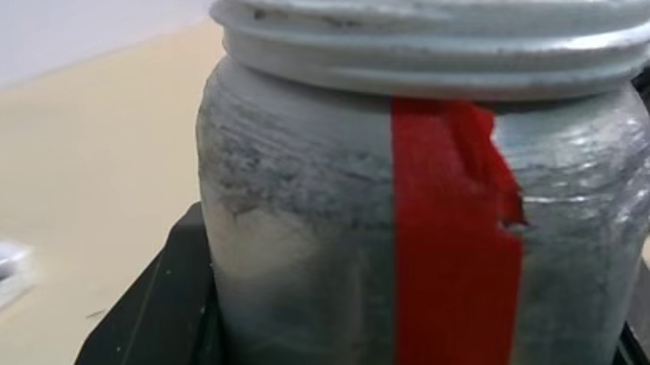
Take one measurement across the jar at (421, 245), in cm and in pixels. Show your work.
Physical size ~ 4.2 cm
Opposite edges: (211, 245), (641, 245)
Size in the image = 641 - 211 = 430 px
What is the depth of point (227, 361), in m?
0.069
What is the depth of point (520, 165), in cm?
5.4
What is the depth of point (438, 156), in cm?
5.4
